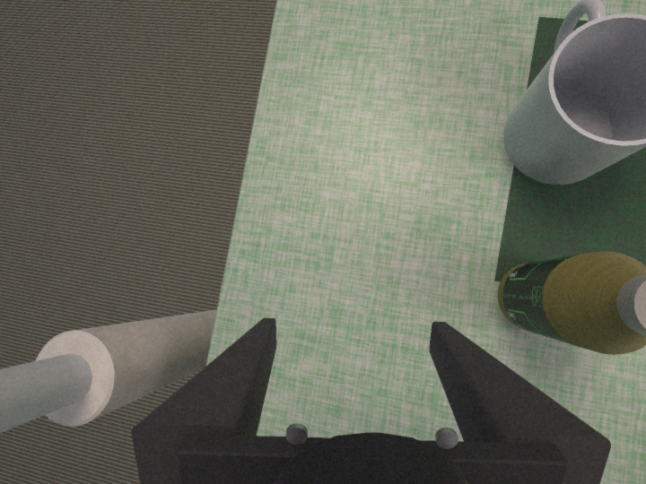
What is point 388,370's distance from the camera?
0.338 m

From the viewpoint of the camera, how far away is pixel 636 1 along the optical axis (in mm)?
341

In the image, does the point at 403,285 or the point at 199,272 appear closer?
the point at 403,285

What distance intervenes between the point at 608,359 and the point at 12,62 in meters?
2.126

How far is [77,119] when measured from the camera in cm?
146.7

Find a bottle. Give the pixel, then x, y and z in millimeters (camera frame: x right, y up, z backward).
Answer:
(580,300), at (142, -32, -207)

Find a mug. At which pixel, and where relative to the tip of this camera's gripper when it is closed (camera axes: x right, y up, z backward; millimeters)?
(587,96), offset (221, 168, -175)

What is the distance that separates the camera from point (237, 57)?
4.562ft

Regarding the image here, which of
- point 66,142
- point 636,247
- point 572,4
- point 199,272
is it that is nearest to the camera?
point 636,247

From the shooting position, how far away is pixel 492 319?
32.9 centimetres

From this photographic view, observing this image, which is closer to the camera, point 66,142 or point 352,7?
point 352,7

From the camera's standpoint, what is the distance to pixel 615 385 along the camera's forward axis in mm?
309

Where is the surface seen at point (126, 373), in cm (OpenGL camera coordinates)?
(-19.5, -13.1, -37.5)

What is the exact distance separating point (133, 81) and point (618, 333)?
1.671 meters

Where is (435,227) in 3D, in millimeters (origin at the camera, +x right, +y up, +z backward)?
(103, 14, -346)

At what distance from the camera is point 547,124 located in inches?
10.45

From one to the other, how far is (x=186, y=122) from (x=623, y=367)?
1.428 metres

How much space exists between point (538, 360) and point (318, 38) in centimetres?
36.8

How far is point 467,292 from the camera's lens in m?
0.335
